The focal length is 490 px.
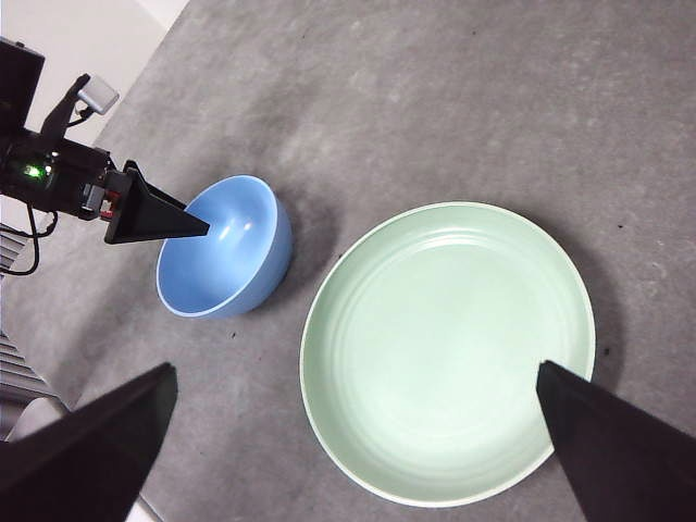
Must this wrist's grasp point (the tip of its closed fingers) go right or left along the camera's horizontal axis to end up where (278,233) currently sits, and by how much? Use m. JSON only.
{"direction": "left", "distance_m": 0.065}

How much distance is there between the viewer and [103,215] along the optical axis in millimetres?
394

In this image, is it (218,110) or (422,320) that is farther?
(218,110)

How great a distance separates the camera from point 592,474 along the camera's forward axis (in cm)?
9.9

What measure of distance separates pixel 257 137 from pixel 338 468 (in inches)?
14.60

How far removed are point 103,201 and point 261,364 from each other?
0.183 metres

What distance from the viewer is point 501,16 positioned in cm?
44.4

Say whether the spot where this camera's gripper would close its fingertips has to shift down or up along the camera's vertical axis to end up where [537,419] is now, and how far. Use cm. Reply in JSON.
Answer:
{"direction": "down", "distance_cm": 6.3}

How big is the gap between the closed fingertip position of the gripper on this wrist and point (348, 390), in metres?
0.236

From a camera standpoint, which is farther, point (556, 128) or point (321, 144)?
point (321, 144)

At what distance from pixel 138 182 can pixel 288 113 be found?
205mm

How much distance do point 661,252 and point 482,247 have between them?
107mm

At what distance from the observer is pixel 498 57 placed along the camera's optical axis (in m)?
0.425

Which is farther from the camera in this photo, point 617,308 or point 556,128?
point 556,128

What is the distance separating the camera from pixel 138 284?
551mm

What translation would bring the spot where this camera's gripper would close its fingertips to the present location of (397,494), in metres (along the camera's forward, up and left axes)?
(0.165, -0.108, -0.023)

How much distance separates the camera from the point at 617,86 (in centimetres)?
35.6

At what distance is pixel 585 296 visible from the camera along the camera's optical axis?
28.1 centimetres

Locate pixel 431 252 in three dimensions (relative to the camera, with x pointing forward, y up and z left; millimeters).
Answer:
(366, 5, -56)

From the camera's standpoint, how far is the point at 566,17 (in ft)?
1.331

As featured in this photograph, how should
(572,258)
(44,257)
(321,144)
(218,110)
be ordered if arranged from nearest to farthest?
(572,258) → (321,144) → (218,110) → (44,257)

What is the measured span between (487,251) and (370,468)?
0.164 m

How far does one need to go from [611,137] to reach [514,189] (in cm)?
7.2

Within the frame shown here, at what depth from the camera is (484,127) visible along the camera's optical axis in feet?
1.315

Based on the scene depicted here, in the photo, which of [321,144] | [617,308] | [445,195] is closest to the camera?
[617,308]

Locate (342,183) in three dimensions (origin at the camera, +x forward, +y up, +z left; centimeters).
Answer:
(45.7, 7.1, 1.4)

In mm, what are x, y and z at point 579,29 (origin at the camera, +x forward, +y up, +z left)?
(394, 184, -178)
